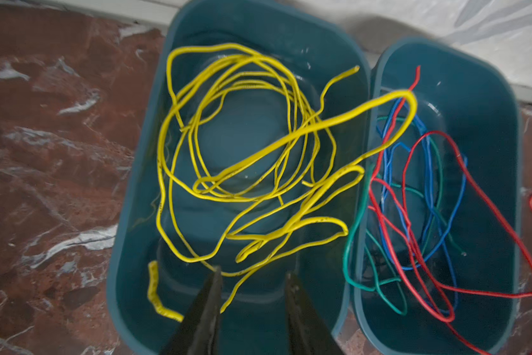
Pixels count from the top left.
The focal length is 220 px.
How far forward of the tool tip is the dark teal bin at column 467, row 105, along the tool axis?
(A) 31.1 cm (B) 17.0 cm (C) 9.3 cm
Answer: B
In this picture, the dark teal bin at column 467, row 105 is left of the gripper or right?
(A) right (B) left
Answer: A
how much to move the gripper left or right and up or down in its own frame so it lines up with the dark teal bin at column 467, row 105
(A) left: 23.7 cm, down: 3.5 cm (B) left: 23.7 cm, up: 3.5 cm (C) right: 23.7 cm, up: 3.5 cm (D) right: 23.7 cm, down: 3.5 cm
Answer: C
